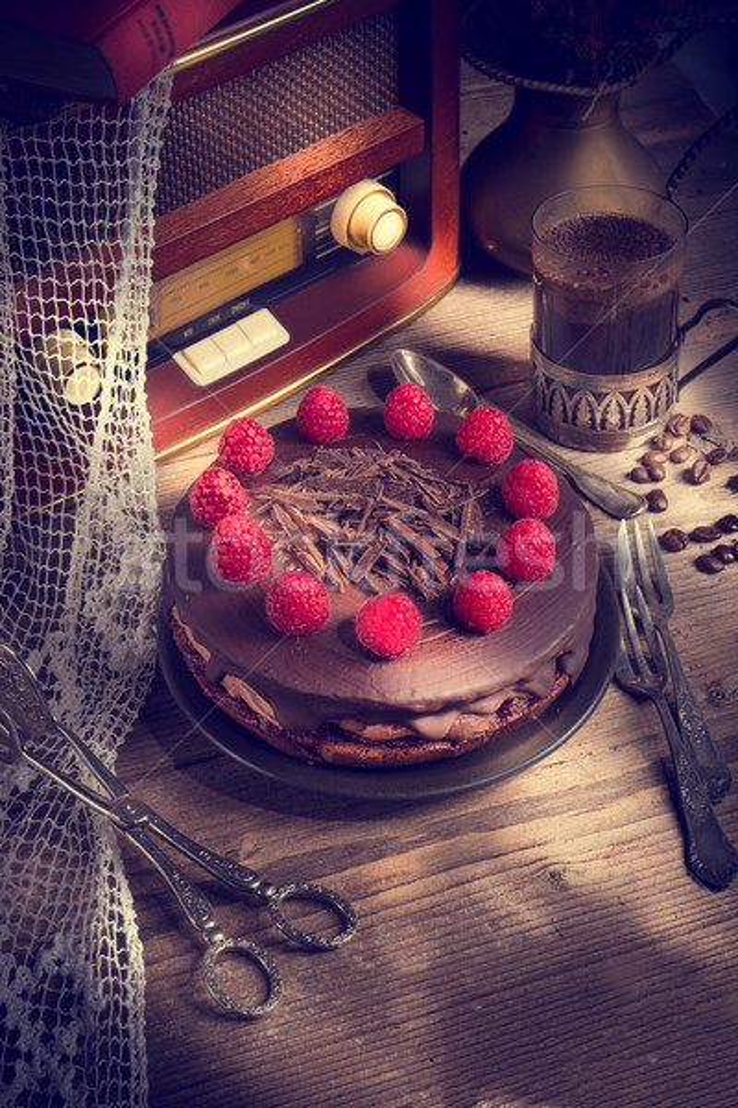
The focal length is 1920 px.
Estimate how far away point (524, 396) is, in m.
0.945
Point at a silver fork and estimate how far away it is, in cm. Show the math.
Pixel: (678, 674)
Opposite edges: (633, 527), (718, 796)
Size in the image = √((718 − 633)² + (796 − 527)²) = 282 px
Physical size ≈ 11.4 cm
Depth = focal length × physical size ÷ size in the image = 1920 × 11.4 ÷ 282 = 77.6 cm
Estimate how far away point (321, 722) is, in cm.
74.0
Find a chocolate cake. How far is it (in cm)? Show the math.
Pixel: (377, 553)
Opposite edges: (170, 601), (595, 601)
Size in the image = 595 − 170 = 425 px
Physical size ≈ 16.8 cm
Depth = focal length × physical size ÷ size in the image = 1920 × 16.8 ÷ 425 = 75.9 cm
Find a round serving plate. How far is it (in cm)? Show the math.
Pixel: (425, 774)
Opposite edges: (211, 741), (595, 708)
Size in the image = √((595 − 211)² + (741 − 708)²) = 385 px
Physical size ≈ 15.1 cm
Depth = focal length × physical size ÷ size in the image = 1920 × 15.1 ÷ 385 = 75.3 cm
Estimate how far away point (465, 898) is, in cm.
74.1
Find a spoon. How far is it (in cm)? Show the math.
Pixel: (467, 401)
Opposite edges: (393, 353), (639, 514)
Size in the image = √((639 − 393)² + (514 − 353)²) = 294 px
Physical size ≈ 14.1 cm
Depth = focal length × physical size ÷ size in the image = 1920 × 14.1 ÷ 294 = 92.1 cm
